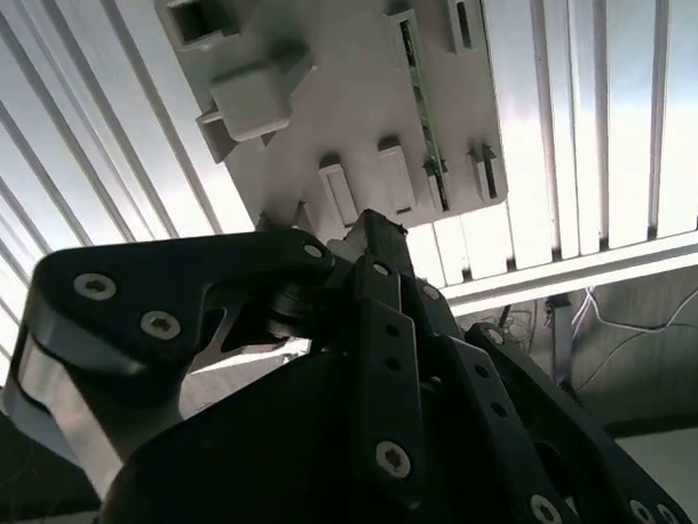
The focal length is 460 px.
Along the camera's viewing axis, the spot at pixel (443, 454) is 3.2 inches out.
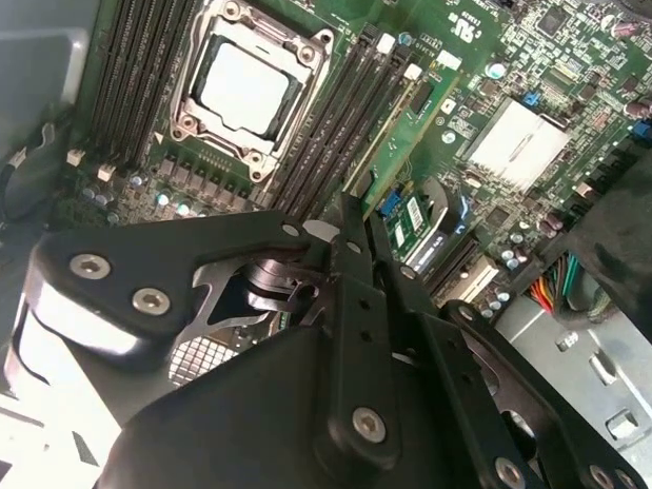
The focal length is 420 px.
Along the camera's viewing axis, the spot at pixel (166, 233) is 3.6 inches out.
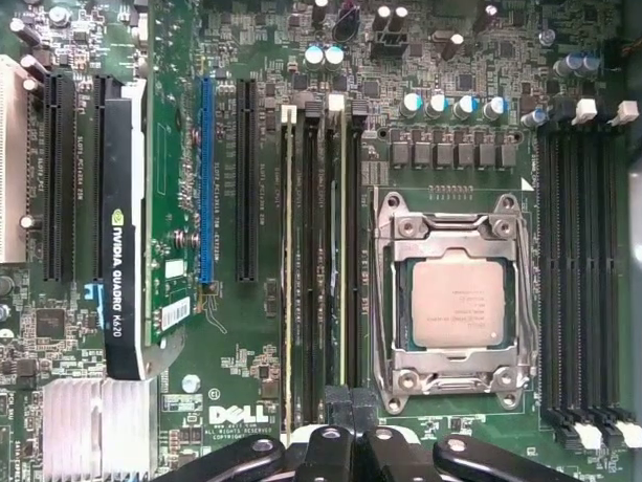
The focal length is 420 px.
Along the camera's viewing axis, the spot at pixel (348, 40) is 7.7 inches out.
